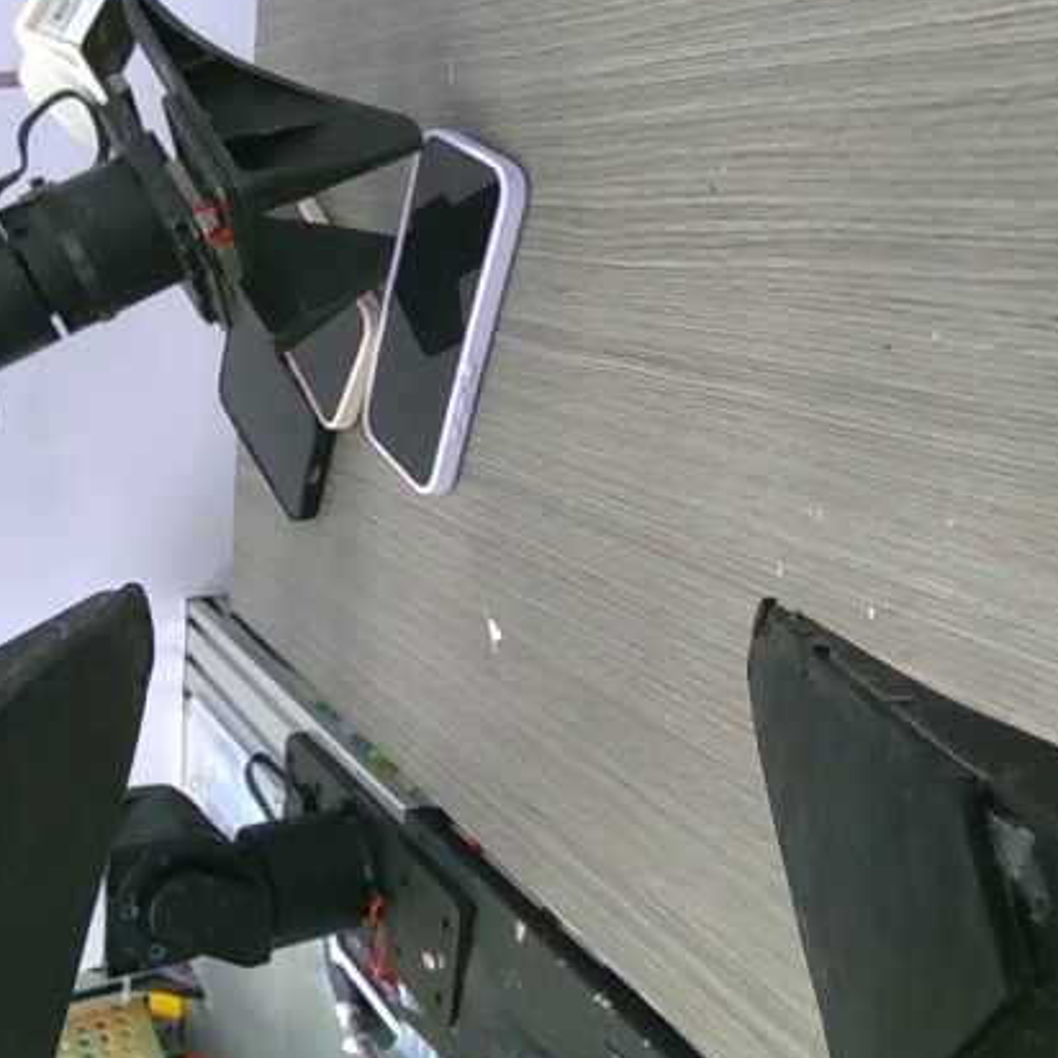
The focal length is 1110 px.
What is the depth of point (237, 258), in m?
0.429
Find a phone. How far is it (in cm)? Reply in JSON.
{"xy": [463, 211], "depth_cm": 46.4}
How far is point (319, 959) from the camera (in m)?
0.653
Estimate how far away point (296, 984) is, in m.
0.685
